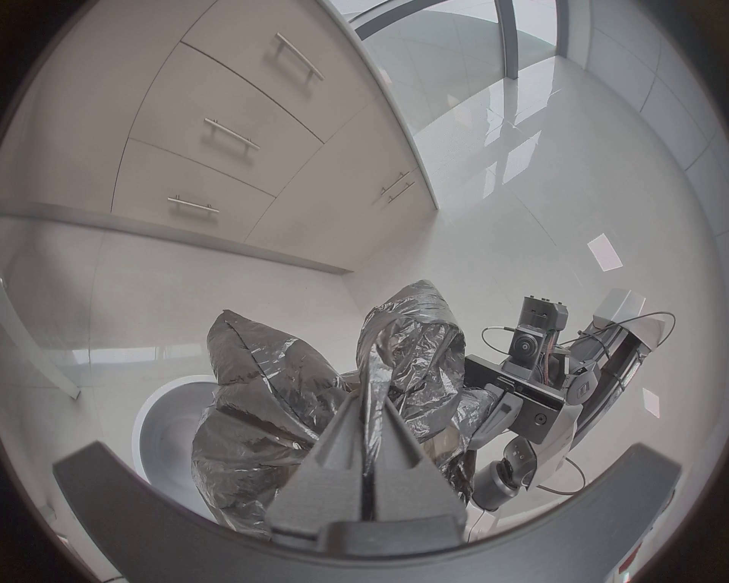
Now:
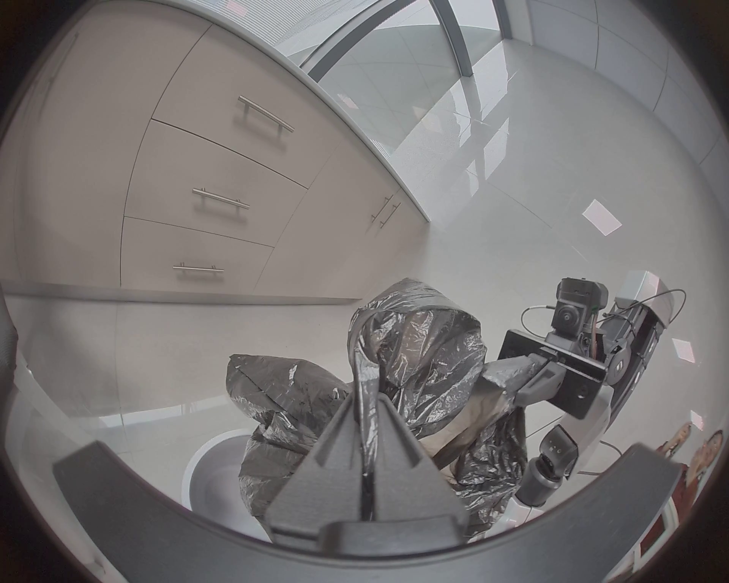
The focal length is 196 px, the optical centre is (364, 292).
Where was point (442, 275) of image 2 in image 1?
[438, 265]
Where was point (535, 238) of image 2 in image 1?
[538, 252]
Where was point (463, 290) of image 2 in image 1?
[456, 285]
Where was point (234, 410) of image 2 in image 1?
[204, 358]
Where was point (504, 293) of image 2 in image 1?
[495, 296]
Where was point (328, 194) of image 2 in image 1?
[344, 154]
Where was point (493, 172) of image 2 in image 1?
[512, 178]
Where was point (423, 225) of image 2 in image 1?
[431, 211]
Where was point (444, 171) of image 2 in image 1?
[464, 164]
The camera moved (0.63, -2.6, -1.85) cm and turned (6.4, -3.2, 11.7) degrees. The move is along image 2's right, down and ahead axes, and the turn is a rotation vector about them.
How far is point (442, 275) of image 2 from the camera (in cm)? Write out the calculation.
Match in image 1: (438, 265)
Lens distortion: small
With the camera's turn undone = (438, 265) rotated by (-6.4, 3.2, -11.7) degrees = (445, 271)
Disparity in y = 271 - 275 = -4 px, too small to triangulate
Estimated depth ≈ 106.7 cm
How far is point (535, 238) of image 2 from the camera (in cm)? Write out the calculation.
Match in image 1: (538, 252)
Lens distortion: too large to triangulate
Estimated depth ≈ 78.7 cm
